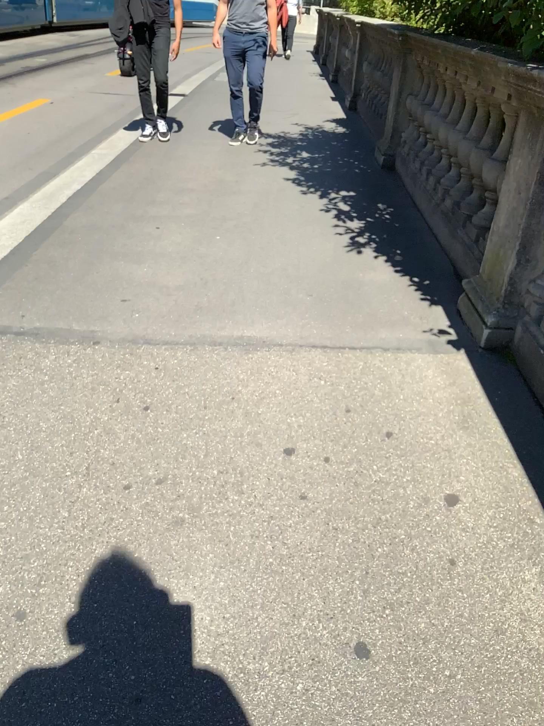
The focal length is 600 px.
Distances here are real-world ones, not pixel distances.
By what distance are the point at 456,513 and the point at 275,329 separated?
1.20m

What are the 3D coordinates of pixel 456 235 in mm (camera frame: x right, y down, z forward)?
(1018, -698, 3365)

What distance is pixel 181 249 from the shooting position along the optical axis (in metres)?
3.48

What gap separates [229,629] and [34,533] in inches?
23.6

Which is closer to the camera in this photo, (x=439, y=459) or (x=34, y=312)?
(x=439, y=459)

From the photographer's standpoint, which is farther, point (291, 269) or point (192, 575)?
point (291, 269)

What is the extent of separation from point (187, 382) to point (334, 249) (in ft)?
5.30

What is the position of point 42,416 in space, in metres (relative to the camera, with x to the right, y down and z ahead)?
(-0.78, 0.19, 2.04)

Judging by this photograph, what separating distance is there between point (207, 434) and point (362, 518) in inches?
23.6

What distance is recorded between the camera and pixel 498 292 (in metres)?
2.53

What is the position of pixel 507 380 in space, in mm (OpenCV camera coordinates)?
(916, 75, 2367)

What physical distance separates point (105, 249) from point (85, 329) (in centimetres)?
102

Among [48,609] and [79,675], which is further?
[48,609]

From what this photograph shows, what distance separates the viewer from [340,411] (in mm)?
2158

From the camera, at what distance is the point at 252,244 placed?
11.8 ft

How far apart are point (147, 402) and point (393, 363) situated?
100 cm

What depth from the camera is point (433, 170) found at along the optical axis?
4004 mm

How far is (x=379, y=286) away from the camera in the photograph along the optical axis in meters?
3.11

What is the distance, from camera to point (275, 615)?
1420 mm

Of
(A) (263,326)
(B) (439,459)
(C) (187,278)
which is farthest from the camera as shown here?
(C) (187,278)

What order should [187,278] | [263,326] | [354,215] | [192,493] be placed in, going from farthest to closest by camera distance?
[354,215]
[187,278]
[263,326]
[192,493]

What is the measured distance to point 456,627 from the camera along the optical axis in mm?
1413

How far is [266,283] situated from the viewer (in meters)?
3.09
